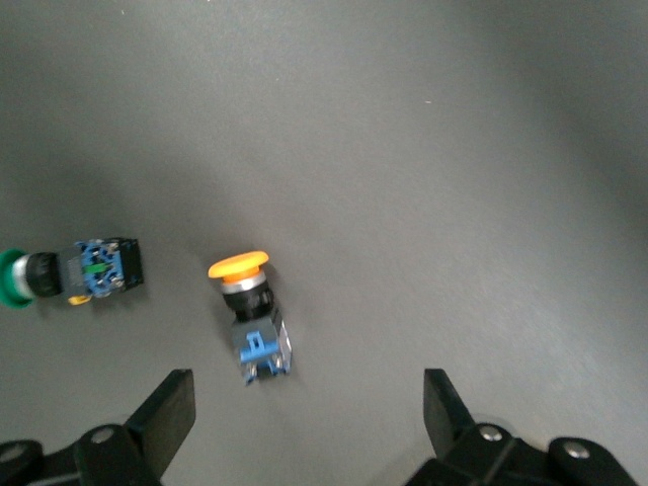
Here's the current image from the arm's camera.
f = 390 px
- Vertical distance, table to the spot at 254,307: 3.2 centimetres
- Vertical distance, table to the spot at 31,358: 0.0 centimetres
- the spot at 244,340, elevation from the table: 3.4 centimetres
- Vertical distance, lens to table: 27.9 centimetres
